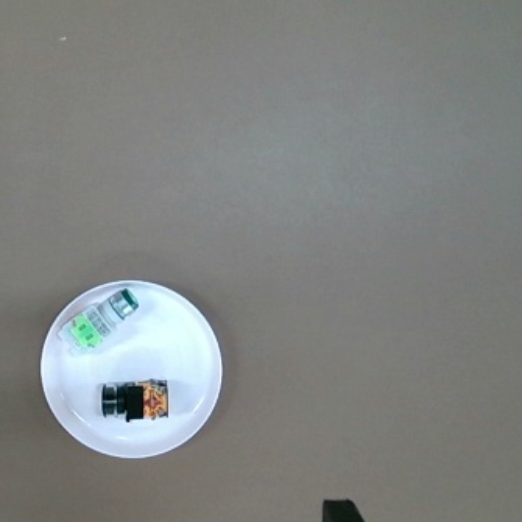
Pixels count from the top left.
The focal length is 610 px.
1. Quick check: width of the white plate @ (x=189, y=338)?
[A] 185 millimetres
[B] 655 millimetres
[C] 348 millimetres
[A] 185 millimetres
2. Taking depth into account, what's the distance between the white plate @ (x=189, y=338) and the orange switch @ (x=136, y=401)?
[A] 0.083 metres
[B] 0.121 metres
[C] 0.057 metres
[A] 0.083 metres
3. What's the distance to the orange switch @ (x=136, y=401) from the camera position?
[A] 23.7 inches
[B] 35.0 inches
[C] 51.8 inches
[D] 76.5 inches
[A] 23.7 inches
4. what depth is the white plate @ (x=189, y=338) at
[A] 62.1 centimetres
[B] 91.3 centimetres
[A] 62.1 centimetres
